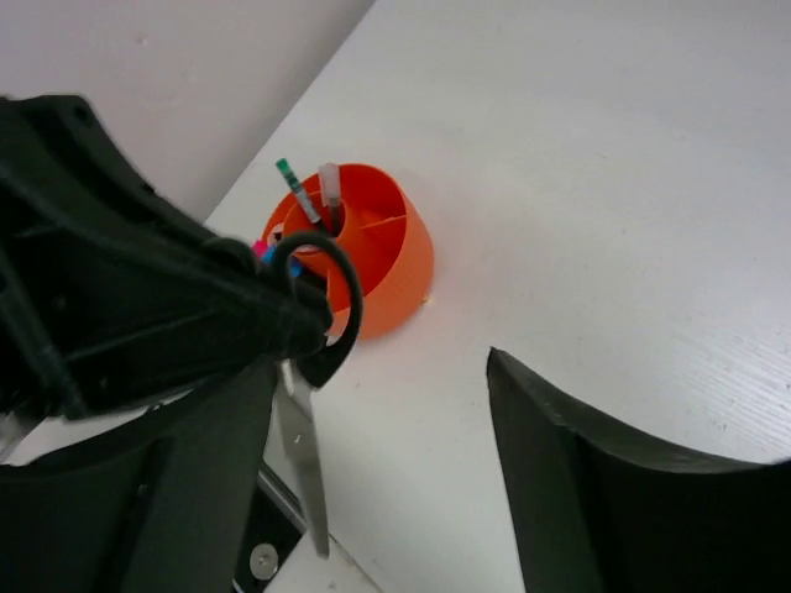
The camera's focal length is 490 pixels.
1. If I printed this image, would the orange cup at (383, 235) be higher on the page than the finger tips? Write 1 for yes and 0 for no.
1
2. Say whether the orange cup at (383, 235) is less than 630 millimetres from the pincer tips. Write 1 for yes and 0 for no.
1
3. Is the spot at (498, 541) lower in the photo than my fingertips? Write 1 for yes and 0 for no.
1
